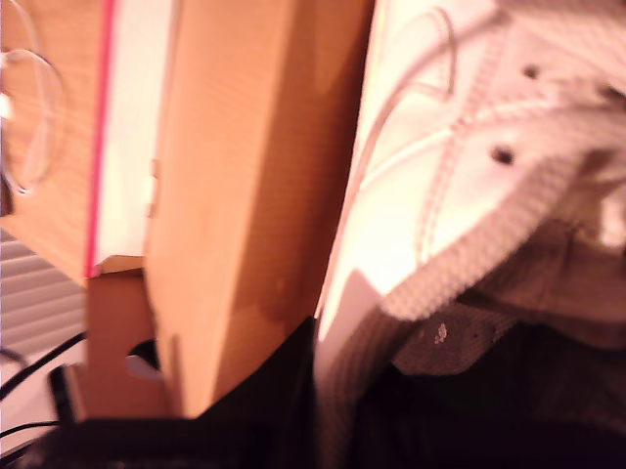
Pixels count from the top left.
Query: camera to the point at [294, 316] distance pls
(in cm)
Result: 19.1 cm from the camera.
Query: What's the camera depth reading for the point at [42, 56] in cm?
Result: Approximately 45.7 cm.
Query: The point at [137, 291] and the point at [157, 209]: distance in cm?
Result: That's roughly 6.4 cm.
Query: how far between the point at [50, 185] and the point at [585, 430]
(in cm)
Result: I'd say 53.4 cm.
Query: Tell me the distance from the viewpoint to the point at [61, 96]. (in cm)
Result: Depth: 44.4 cm.
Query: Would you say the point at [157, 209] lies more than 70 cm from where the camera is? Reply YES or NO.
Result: NO.
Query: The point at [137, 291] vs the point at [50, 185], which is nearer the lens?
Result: The point at [137, 291], I think.
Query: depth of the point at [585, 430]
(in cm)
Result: It's 5.6 cm away.
